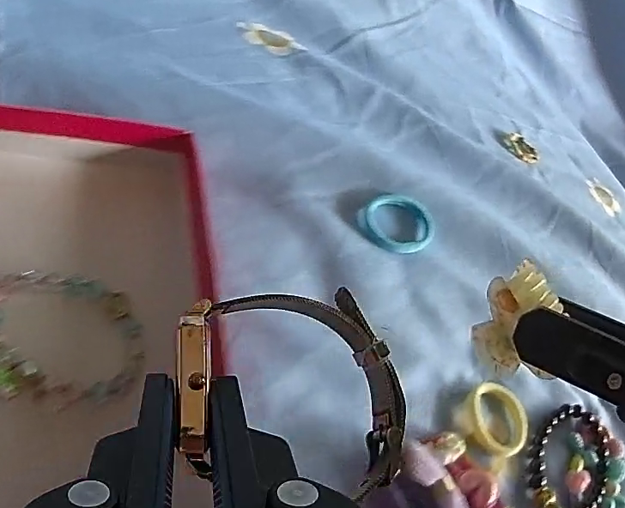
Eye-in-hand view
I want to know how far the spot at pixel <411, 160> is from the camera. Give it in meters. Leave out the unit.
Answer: 0.33
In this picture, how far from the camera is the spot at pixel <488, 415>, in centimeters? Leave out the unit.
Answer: 25
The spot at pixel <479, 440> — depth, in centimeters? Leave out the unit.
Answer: 23
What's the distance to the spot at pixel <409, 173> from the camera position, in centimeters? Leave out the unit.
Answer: 31
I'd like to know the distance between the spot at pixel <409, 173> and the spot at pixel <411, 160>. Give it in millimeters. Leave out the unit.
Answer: 25
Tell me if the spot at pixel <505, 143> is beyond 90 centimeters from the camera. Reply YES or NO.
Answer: NO.
